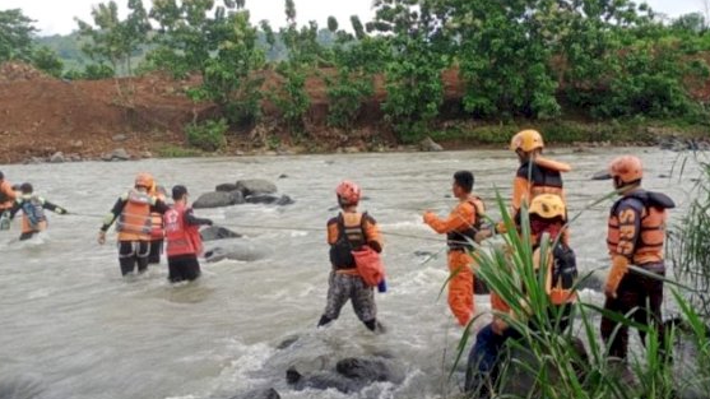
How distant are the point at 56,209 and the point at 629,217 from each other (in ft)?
33.0

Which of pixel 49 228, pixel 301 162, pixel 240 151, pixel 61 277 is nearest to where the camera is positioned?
pixel 61 277

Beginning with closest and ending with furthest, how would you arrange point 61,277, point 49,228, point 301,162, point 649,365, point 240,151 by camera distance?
point 649,365, point 61,277, point 49,228, point 301,162, point 240,151

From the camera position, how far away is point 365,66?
37007 mm

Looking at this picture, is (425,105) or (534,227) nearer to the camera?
(534,227)

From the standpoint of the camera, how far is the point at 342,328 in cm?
797

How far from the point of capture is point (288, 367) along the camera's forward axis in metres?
6.82

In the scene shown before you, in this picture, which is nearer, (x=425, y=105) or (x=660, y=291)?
(x=660, y=291)

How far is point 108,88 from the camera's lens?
41977 millimetres

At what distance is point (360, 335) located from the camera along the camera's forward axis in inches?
304

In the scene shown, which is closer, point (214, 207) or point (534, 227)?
point (534, 227)

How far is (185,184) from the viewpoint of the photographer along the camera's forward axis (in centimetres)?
2409

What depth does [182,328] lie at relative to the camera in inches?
328

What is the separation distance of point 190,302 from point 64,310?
1552 millimetres

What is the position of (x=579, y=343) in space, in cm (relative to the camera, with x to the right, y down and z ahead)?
(149, 96, 509)

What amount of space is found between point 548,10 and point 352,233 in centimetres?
2945

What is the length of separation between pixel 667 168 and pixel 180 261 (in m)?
16.6

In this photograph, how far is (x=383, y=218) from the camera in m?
15.7

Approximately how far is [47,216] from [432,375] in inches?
551

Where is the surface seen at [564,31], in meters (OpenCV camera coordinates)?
(9.12, -7.35, 33.50)

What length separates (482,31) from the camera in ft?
111

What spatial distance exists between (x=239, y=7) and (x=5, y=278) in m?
28.3

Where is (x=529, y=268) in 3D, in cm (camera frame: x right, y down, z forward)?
(85, 33, 372)
